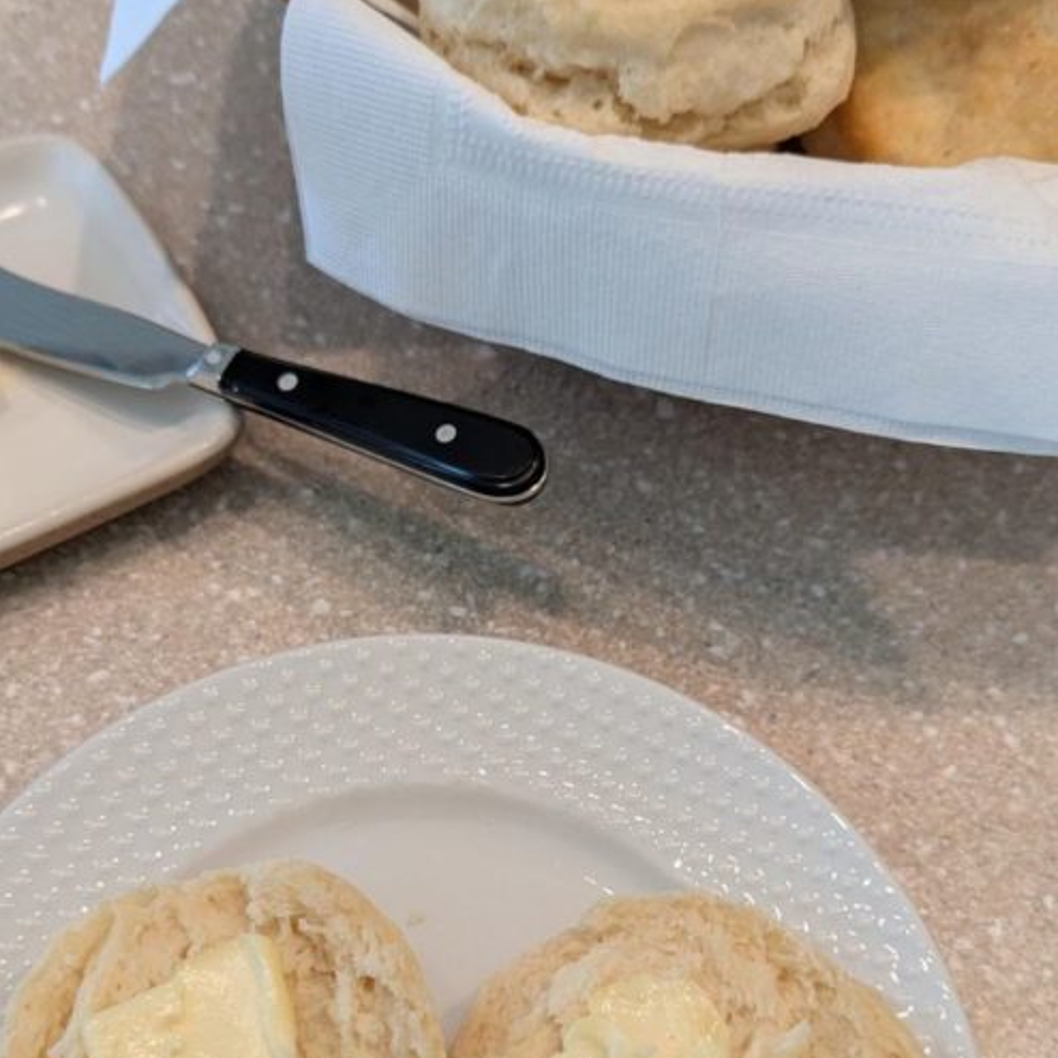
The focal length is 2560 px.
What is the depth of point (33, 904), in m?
0.463
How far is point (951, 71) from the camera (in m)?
0.495
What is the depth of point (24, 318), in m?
0.546
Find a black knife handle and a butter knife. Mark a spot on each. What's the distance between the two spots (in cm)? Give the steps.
Black knife handle: at (390, 427), depth ≈ 51.7 cm
Butter knife: at (253, 382), depth ≈ 52.7 cm
Gap across the image ≈ 3.0 cm
Depth gap = 52.7 − 51.7 = 1.0 cm
Distance = √(gap across the image² + depth gap²) = √(3.0² + 1.0²) = 3.2 cm
